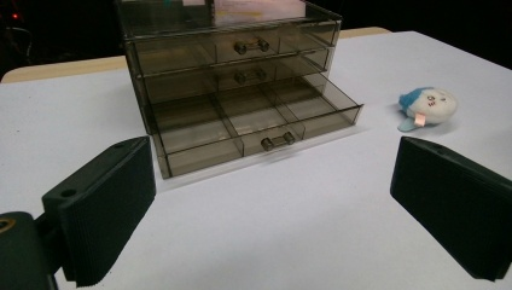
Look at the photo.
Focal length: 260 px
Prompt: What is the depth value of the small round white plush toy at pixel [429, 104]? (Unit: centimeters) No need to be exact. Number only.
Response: 31

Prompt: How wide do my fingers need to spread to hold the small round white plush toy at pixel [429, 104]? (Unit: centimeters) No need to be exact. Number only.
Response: 6

